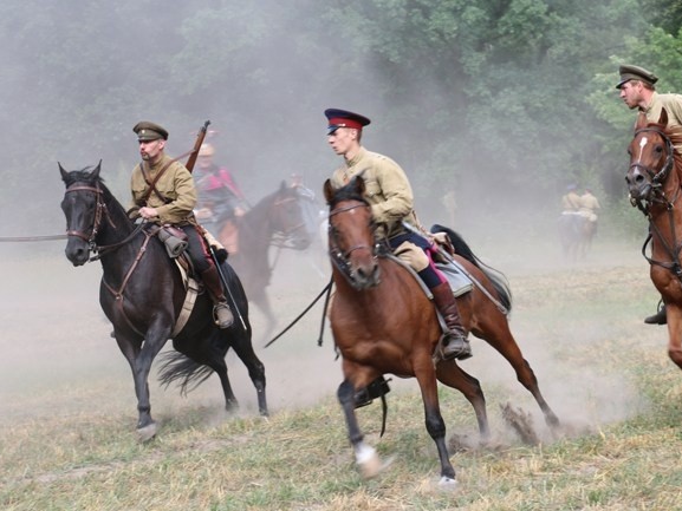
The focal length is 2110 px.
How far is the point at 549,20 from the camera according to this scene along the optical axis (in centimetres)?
7267

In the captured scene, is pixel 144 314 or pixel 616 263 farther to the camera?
pixel 616 263

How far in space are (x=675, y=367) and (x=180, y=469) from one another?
768cm

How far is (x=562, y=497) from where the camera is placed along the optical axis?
1220cm

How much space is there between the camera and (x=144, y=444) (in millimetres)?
17660

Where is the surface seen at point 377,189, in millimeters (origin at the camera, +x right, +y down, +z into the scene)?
(256, -463, 14781)

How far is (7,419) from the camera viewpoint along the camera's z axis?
73.5ft

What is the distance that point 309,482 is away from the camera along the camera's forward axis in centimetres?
1408

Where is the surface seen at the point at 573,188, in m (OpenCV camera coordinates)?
(6.86, -1.99, 62.26)

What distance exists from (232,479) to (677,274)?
3.89 meters

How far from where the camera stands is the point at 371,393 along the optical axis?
48.6ft

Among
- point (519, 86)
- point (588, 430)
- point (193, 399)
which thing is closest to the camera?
point (588, 430)

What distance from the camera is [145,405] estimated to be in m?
18.1

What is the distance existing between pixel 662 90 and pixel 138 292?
39051mm

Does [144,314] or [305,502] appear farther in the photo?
[144,314]

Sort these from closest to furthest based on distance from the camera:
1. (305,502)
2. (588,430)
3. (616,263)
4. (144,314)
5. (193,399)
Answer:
(305,502), (588,430), (144,314), (193,399), (616,263)

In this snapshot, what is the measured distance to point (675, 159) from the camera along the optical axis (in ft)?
52.6

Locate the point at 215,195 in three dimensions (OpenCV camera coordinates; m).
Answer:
(-1.80, -0.87, 30.41)

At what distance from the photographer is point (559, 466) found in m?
13.7

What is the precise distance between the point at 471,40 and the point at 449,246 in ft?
190

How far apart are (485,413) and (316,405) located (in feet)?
13.3

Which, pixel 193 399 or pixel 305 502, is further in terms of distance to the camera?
pixel 193 399

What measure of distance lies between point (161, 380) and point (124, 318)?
2602 millimetres
